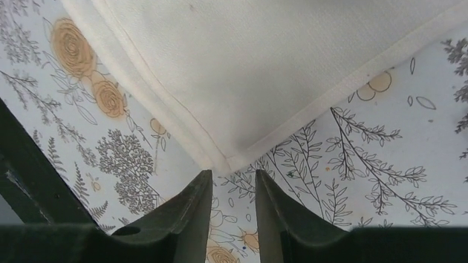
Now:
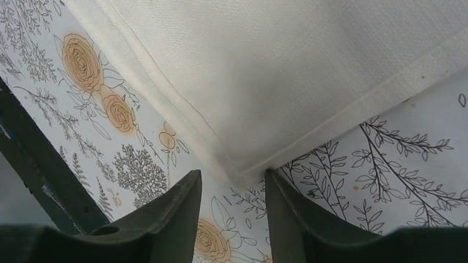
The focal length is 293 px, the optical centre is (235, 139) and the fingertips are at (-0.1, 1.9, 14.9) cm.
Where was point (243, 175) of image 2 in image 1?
[229, 161]
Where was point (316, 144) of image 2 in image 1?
[292, 131]
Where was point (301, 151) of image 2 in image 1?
[280, 138]
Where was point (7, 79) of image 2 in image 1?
out of view
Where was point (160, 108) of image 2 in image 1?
[149, 104]
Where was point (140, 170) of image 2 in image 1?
[126, 155]
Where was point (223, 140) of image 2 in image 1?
[210, 131]
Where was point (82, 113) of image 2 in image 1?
[66, 97]
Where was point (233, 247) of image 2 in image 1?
[214, 225]
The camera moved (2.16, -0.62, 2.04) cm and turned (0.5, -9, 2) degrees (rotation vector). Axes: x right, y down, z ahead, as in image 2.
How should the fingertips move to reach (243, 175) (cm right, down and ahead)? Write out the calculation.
In image 1: (229, 161)
Lens distortion: small
Without the rotation = (229, 161) rotated by (-0.5, 9, -2) degrees = (276, 163)
Disparity in x = 276 − 243 = 33 px
Pixels from centre = 276 − 235 = 41 px
Depth = (focal length × move right − pixels from centre × move ahead) / disparity = (293 × 2.16 − 41 × 2.04) / 33 = (632.88 − 83.64) / 33 = 549.24 / 33 = 16.6 cm
Right of the camera = (x − centre x) × depth / focal length = (243 − 235) × 16.6 / 293 = 0.5 cm
Down from the camera = (y − centre y) × depth / focal length = (175 − 139) × 16.6 / 293 = 2.0 cm
Offset = (right, down, depth) − fingertips = (0.5, 2.0, 16.6) − (-0.1, 1.9, 14.9) = (0.6, 0.1, 1.7) cm
If I closed now, would that point be between the fingertips? maybe
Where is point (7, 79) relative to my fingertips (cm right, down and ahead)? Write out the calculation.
In image 1: out of view, so can't triangulate
Depth ≈ 25.9 cm
Right of the camera ≈ -20.5 cm
Down from the camera ≈ -5.3 cm
Offset = (right, down, depth) − fingertips = (-20.5, -5.3, 25.9) − (-0.1, 1.9, 14.9) = (-20.4, -7.2, 11.0) cm
If I closed now, would that point be between the fingertips? no
